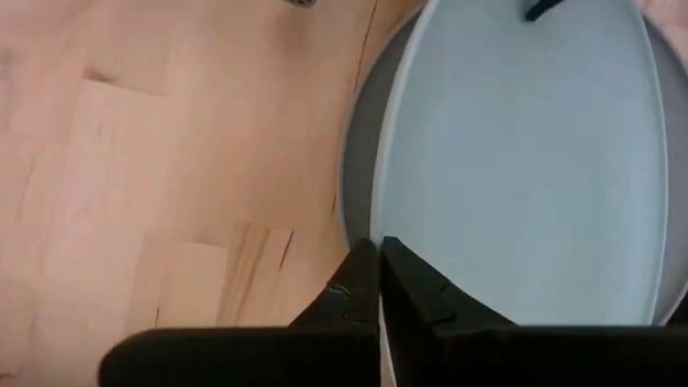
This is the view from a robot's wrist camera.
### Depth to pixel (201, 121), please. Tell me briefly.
It's about 19 centimeters away.

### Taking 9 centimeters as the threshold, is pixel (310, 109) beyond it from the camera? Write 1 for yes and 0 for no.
1

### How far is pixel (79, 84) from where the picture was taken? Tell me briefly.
The depth is 18 centimeters.

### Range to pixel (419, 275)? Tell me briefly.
It's about 8 centimeters away.

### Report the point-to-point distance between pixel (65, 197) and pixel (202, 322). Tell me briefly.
Roughly 9 centimeters in a straight line.

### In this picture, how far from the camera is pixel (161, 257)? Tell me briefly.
The camera is 18 centimeters from pixel (161, 257).

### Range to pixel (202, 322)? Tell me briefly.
19 centimeters or so.

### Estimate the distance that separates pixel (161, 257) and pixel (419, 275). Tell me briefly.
It's about 15 centimeters.

